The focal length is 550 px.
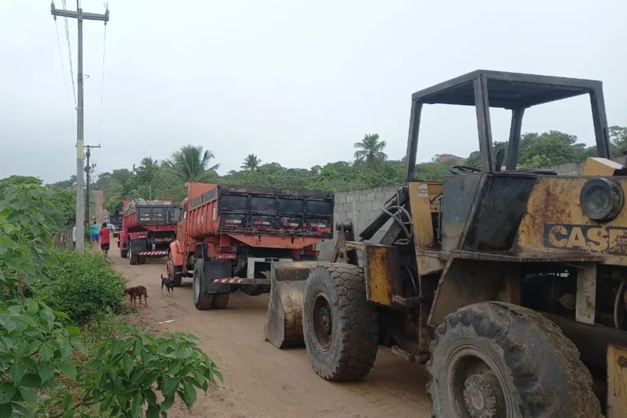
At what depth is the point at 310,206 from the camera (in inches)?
424

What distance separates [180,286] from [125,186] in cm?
4335

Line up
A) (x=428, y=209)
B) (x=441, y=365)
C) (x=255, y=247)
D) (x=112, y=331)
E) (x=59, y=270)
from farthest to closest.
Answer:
1. (x=255, y=247)
2. (x=59, y=270)
3. (x=112, y=331)
4. (x=428, y=209)
5. (x=441, y=365)

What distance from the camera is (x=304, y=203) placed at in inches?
421

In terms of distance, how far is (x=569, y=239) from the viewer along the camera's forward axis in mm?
3281

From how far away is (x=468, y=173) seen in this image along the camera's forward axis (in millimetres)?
3992

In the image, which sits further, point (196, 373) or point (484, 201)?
point (484, 201)

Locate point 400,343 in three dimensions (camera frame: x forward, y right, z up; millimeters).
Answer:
(5359, 848, -1309)

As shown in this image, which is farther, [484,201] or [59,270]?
[59,270]

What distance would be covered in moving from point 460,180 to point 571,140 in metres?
8.74

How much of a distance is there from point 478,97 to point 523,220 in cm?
105

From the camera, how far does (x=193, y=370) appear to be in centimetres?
304

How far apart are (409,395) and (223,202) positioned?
226 inches

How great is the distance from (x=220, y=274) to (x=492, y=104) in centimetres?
698

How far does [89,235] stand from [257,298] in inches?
815

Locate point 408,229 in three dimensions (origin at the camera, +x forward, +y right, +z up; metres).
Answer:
(5.13, 0.88, -0.19)

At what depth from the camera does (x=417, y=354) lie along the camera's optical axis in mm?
4895

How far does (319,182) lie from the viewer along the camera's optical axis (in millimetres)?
27812

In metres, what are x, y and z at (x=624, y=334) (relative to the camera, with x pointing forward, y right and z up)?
(3.06, 1.73, -0.70)

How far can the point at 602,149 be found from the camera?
4.52 metres

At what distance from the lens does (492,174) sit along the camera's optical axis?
380 cm

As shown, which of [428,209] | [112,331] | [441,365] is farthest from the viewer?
[112,331]

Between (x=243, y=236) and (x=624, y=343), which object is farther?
(x=243, y=236)
